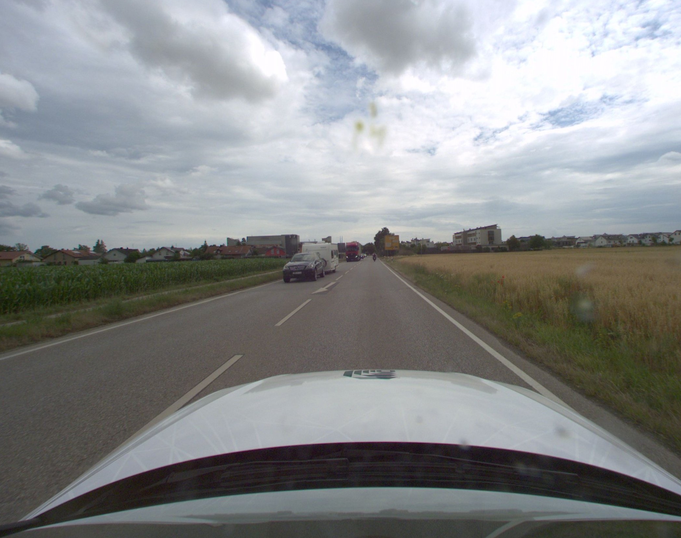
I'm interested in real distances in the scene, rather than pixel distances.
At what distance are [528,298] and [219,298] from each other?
10369mm

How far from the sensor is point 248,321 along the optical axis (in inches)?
302

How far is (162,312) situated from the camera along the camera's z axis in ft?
31.9

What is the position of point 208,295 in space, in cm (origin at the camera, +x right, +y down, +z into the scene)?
(-523, 103, 1330)

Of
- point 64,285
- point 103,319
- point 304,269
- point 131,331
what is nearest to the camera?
point 131,331

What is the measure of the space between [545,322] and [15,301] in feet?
57.3

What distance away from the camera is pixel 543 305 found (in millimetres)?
6568

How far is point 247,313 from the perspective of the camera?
8.75 meters

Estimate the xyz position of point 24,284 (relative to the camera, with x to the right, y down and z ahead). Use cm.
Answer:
(-1264, 55, 1392)

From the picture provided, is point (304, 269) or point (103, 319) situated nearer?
point (103, 319)

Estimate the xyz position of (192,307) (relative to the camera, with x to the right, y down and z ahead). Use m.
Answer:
(-4.57, 1.17, 10.37)

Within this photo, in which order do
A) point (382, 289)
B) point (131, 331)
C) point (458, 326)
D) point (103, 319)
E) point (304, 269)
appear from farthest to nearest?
1. point (304, 269)
2. point (382, 289)
3. point (103, 319)
4. point (131, 331)
5. point (458, 326)

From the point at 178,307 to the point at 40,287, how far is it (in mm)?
7469

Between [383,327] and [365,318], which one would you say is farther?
[365,318]

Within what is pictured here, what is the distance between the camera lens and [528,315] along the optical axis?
21.1 feet

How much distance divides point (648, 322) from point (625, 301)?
49 cm

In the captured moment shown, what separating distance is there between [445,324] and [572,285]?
14.5ft

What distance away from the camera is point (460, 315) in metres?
7.42

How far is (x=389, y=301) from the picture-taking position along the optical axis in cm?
990

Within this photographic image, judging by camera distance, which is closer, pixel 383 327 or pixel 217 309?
pixel 383 327

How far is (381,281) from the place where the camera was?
55.7 feet

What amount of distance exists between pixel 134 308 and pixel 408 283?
35.9 feet

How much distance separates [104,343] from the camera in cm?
623
